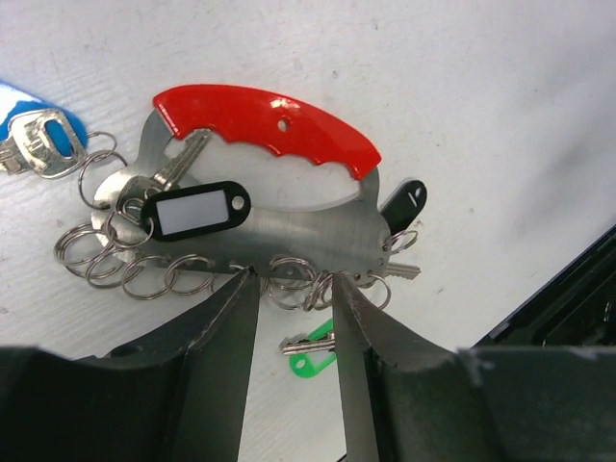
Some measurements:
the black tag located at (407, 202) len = 1.3 in.
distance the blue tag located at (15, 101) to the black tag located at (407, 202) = 7.6 in.
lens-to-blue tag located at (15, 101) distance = 5.5 in.
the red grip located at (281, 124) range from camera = 7.4 in.
